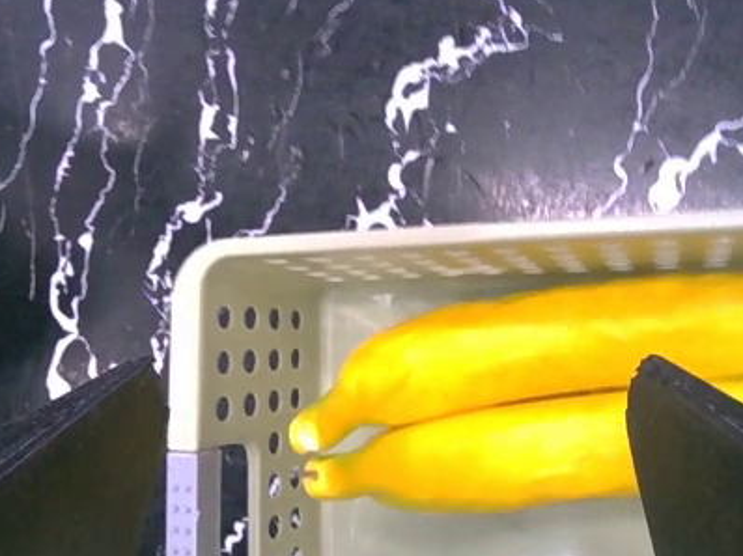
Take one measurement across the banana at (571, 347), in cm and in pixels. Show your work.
Real size: about 3.2 cm
Edge pixels: (561, 288), (579, 391)
Apparent size = sqrt((579 - 561)^2 + (391 - 288)^2) = 105 px
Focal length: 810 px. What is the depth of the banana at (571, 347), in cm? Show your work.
Distance = focal length * real size / apparent size = 810 * 3.2 / 105 = 24.7 cm
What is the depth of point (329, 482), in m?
0.251
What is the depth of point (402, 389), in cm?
25.8
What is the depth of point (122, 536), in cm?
12.5
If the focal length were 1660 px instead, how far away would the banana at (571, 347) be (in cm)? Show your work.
Distance = focal length * real size / apparent size = 1660 * 3.2 / 105 = 50.6 cm
